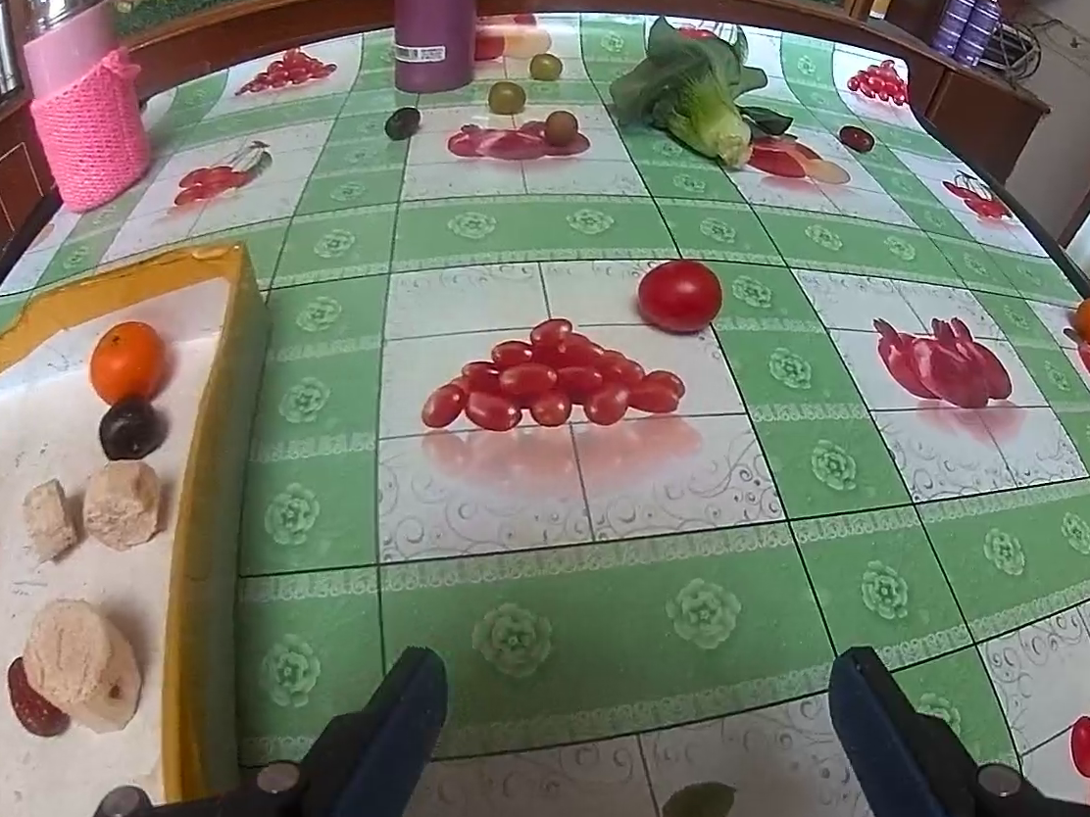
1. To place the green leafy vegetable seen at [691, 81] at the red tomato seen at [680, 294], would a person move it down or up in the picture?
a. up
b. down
b
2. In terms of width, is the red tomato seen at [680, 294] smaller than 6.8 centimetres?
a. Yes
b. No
a
